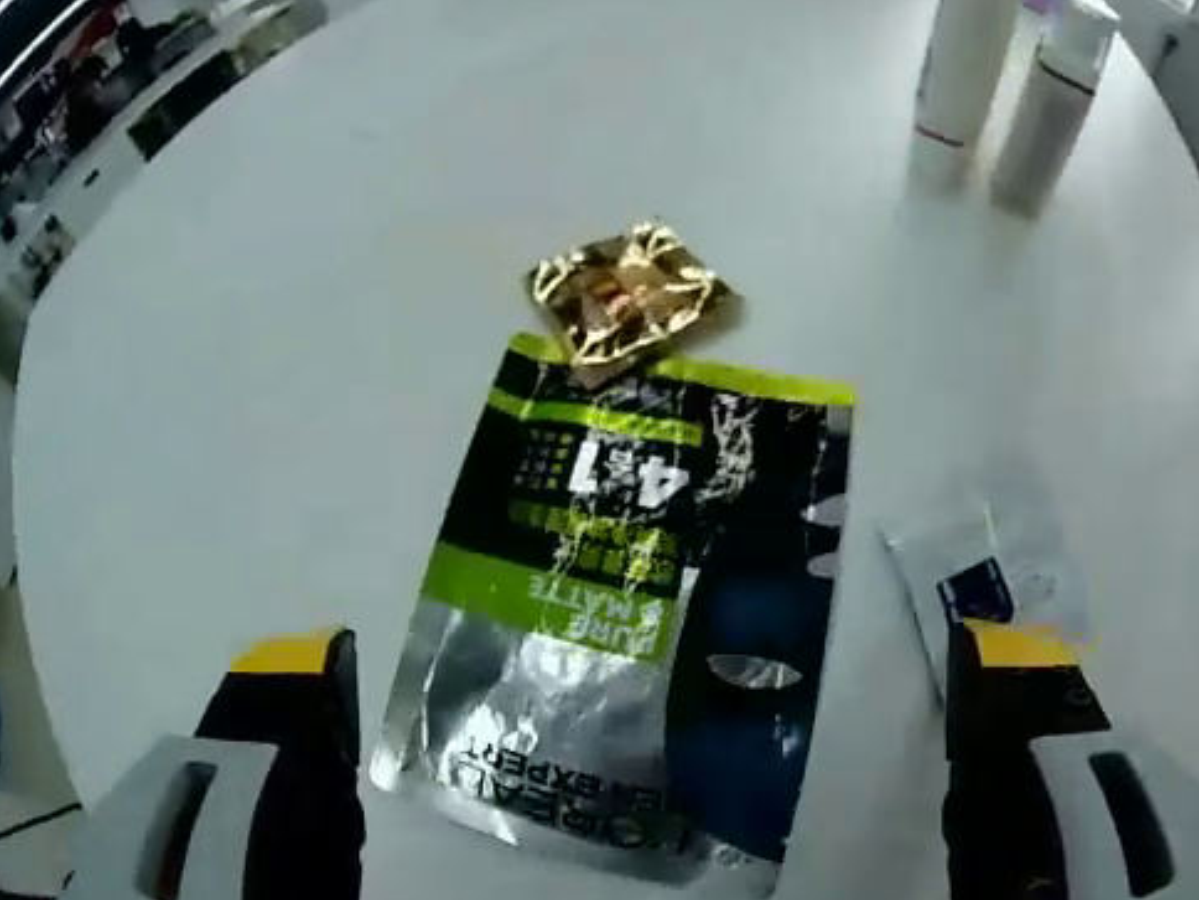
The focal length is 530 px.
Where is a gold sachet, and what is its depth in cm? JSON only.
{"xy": [630, 291], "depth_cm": 18.9}
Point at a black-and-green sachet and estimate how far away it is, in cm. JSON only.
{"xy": [625, 593], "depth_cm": 13.7}
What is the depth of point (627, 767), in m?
0.114
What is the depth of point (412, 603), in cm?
14.1
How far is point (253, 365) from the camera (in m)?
0.198
